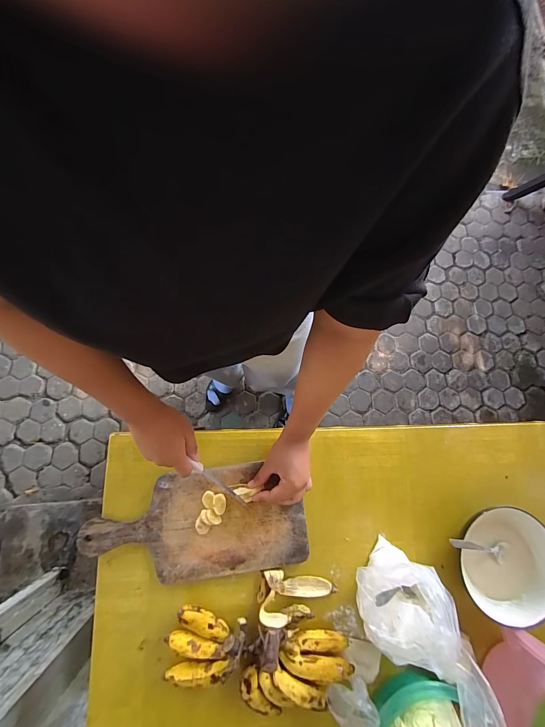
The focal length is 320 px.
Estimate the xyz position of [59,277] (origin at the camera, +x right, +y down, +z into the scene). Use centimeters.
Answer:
(-15.4, -6.3, 22.9)

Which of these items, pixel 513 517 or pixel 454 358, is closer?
pixel 513 517

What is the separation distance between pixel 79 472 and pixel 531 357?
2.080m

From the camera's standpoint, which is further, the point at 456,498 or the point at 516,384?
the point at 516,384

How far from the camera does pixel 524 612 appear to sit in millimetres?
541

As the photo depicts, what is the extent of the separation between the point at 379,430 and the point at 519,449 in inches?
11.11

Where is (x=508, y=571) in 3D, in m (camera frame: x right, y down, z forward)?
(0.413, 0.362, 0.563)

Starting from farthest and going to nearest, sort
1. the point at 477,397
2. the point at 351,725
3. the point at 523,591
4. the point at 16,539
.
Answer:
1. the point at 477,397
2. the point at 16,539
3. the point at 523,591
4. the point at 351,725

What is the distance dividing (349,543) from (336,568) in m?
0.048

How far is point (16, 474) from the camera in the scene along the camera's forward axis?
1310mm

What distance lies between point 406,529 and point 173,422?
17.96 inches

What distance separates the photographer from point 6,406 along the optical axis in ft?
4.511

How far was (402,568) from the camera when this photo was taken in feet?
1.536

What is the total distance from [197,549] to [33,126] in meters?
0.578

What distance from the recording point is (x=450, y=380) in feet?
4.842

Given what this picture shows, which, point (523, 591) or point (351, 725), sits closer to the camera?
point (351, 725)

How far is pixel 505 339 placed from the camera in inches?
60.27

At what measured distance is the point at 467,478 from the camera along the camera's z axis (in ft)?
1.999

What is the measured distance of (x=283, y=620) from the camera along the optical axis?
1.708 feet

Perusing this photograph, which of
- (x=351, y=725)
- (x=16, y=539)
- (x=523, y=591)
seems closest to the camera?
(x=351, y=725)

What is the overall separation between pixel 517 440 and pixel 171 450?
0.658m

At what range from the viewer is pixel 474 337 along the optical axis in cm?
151.1

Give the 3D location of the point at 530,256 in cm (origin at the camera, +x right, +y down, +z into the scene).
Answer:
(137.5, -57.2, 164.6)
